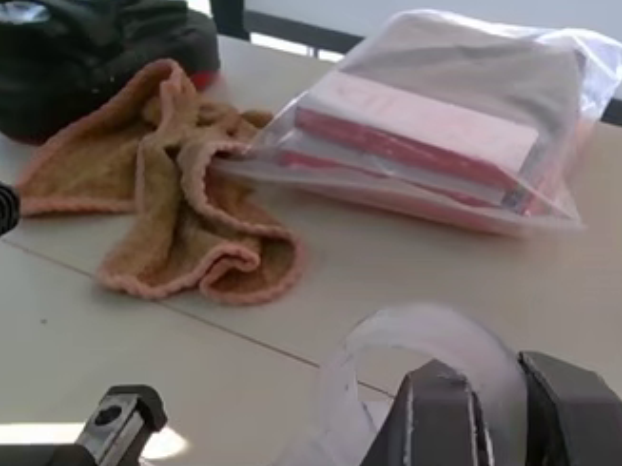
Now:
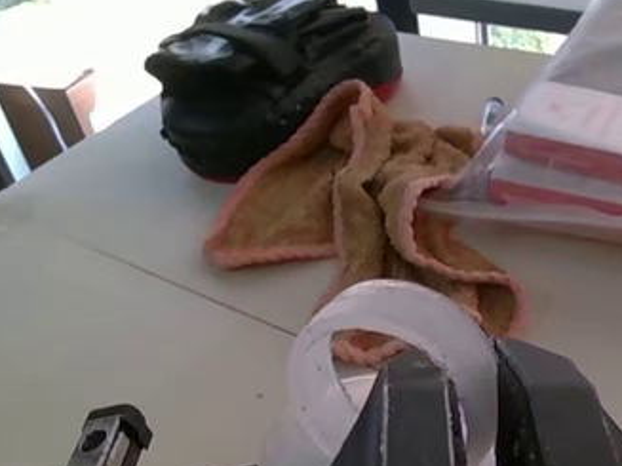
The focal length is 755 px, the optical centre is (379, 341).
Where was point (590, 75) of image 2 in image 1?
[375, 71]
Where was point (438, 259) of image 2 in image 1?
[227, 213]
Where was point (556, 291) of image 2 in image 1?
[335, 251]
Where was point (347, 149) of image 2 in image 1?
[156, 122]
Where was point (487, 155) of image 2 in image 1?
[279, 127]
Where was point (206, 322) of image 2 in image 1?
out of view
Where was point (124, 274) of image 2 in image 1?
out of view
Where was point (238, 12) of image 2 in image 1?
out of view
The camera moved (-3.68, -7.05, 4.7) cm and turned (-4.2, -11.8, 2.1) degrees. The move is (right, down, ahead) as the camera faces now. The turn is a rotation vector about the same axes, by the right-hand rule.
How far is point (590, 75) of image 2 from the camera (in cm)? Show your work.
Same point in image 1: (375, 71)
Lens distortion: small
With the camera's turn undone = (375, 71) rotated by (4.2, 11.8, -2.1) degrees = (523, -2)
Disparity in y = -2 − 75 = -77 px
Pixels from centre = -2 − 341 = -343 px
Depth = (focal length × move down − pixels from centre × move ahead) / disparity = (755 × (-7.05) − (-343) × 4.7) / (-77) = (-5322.75 − (-1612.1)) / (-77) = -3710.65 / (-77) = 48.2 cm
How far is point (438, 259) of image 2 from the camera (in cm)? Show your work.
Same point in image 1: (227, 213)
Lens distortion: small
With the camera's turn undone = (227, 213) rotated by (4.2, 11.8, -2.1) degrees = (378, 161)
Disparity in y = 161 − 259 = -98 px
Pixels from centre = 161 − 341 = -180 px
Depth = (focal length × move down − pixels from centre × move ahead) / disparity = (755 × (-7.05) − (-180) × 4.7) / (-98) = (-5322.75 − (-846)) / (-98) = -4476.75 / (-98) = 45.7 cm
